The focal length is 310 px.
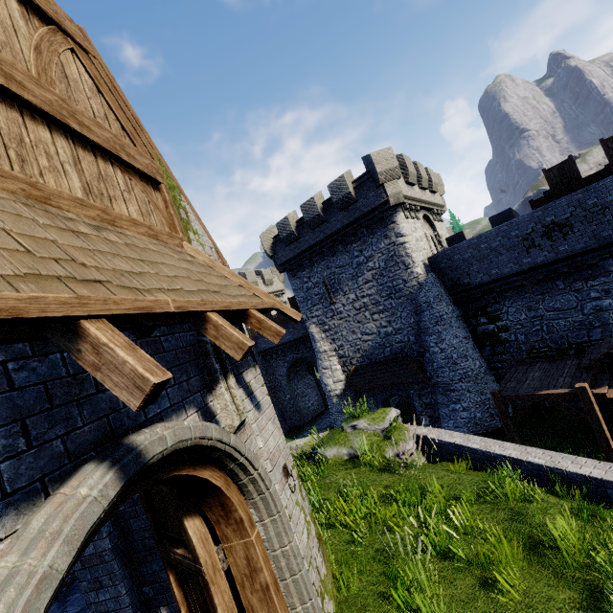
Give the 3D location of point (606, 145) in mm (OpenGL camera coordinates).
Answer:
(12866, 6915, -13133)

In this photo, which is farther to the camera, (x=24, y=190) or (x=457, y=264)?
(x=457, y=264)

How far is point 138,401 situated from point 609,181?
60.0ft

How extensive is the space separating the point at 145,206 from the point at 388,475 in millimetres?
8010

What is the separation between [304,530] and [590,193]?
55.7 ft

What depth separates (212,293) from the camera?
11.3 ft

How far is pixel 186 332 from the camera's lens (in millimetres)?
3828

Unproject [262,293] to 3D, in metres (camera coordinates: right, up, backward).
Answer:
(-0.71, 0.21, -5.02)

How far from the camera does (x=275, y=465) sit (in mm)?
4668

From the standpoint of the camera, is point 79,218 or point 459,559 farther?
point 459,559

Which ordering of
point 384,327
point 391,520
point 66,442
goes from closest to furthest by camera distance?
point 66,442
point 391,520
point 384,327

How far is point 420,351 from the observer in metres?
18.8

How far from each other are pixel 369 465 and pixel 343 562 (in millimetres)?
3563

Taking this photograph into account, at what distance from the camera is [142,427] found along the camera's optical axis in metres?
2.65

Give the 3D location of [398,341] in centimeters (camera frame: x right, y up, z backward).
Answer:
(588, -222, -1948)

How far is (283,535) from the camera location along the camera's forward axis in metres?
3.80

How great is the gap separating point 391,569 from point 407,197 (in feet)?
59.1

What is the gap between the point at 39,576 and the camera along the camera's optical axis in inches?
56.8

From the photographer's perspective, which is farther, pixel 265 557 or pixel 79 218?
pixel 265 557

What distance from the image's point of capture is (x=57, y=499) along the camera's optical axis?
1.78m

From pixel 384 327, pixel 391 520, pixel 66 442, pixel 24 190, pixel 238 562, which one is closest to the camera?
pixel 66 442

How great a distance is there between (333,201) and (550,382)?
14439 millimetres

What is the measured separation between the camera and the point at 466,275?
17.5 metres
